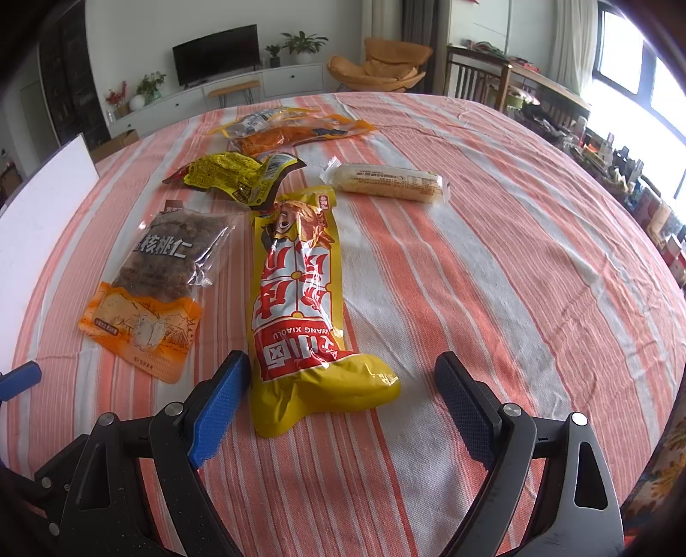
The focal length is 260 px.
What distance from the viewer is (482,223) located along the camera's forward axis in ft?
0.60

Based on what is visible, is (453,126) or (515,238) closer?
(515,238)

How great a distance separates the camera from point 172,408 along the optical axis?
67 millimetres

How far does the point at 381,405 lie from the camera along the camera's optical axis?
10.7 centimetres

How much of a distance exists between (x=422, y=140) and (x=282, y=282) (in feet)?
0.88

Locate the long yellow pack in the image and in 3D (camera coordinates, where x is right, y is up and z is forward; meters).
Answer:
(300, 300), at (-0.017, -0.007, 0.115)

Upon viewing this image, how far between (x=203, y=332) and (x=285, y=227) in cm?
7.4

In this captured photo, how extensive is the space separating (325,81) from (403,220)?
2.75 metres

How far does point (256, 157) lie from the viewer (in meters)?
0.24

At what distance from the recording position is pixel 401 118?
337mm

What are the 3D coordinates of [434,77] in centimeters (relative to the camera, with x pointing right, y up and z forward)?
(86.6, 190.2, 177.0)

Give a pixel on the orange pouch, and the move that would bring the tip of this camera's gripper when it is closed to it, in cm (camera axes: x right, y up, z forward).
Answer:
[296,130], offset (-5.1, 21.0, 13.2)

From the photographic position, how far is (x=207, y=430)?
0.220 ft

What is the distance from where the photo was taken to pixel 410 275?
5.98 inches

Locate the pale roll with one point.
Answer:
(388,184)

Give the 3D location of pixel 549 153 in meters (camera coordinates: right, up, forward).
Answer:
(0.377, 0.235, 0.321)

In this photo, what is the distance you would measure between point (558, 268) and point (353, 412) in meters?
0.18

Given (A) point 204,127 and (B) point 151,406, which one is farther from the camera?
(A) point 204,127

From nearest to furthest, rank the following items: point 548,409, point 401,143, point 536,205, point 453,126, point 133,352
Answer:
point 548,409
point 133,352
point 536,205
point 401,143
point 453,126

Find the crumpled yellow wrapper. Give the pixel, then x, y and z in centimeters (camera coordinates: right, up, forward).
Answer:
(240,178), at (-8.4, 8.9, 19.9)

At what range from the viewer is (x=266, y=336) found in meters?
0.10
